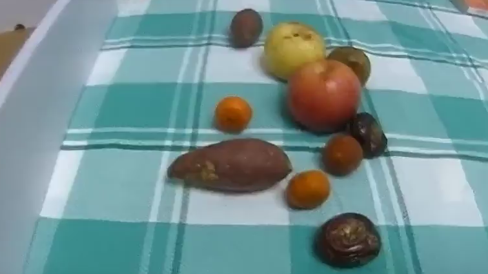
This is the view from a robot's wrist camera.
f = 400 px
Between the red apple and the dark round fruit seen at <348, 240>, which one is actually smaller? dark round fruit
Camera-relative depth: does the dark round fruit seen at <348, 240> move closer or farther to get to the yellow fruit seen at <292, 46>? farther
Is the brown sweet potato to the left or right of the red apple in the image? left
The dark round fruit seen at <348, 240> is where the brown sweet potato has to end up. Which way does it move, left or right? right
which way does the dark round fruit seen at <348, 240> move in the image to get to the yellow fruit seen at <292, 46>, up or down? up
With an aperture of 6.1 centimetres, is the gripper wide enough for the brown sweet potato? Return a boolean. true
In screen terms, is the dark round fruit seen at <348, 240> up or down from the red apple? down
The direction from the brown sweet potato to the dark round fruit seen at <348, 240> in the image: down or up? down
